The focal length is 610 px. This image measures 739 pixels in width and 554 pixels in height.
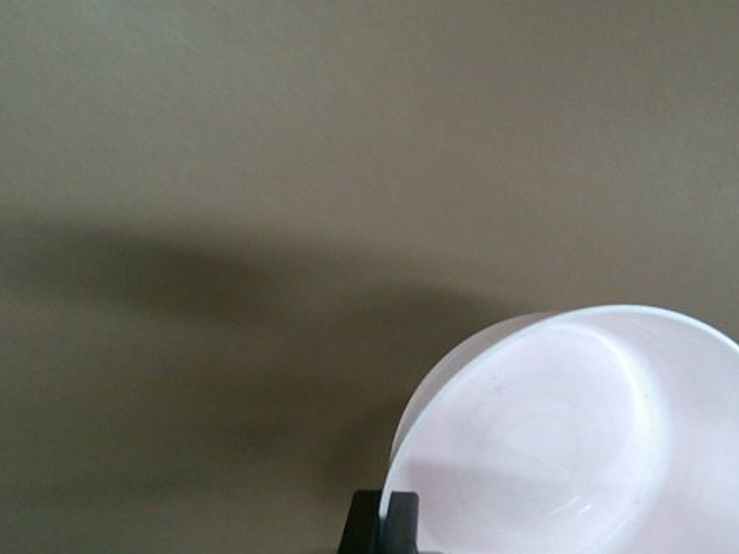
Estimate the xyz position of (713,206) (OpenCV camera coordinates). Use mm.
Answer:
(195, -40, 327)

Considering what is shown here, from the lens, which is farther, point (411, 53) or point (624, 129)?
point (624, 129)

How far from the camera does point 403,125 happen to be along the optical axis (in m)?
0.272

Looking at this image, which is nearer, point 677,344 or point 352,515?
point 352,515

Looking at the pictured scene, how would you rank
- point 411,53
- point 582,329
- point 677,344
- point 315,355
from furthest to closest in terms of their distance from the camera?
point 315,355 > point 411,53 > point 582,329 > point 677,344

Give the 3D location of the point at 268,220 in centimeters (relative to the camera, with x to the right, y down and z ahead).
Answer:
(-4.3, -2.4, 26.7)

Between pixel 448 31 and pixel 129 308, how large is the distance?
18.2cm

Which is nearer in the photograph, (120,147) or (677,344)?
(677,344)

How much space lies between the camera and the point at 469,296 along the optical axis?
299 mm

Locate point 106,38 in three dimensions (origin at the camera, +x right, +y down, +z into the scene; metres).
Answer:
(-0.098, -0.089, 0.237)

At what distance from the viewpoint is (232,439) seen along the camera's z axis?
28.5 centimetres

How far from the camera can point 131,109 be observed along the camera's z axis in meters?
0.244

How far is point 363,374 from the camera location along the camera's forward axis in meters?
0.294

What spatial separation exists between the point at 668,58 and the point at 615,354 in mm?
188

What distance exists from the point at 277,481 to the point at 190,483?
0.132 feet

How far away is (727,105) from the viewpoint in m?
0.315

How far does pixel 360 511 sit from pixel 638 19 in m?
0.270

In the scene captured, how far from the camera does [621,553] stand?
0.622 ft

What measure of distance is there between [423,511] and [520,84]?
0.643 ft

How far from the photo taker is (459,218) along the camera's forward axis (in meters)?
0.288

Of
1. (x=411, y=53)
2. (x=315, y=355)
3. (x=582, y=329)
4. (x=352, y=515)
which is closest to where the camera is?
(x=352, y=515)

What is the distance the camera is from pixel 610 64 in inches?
11.45

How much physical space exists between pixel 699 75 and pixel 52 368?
1.116ft
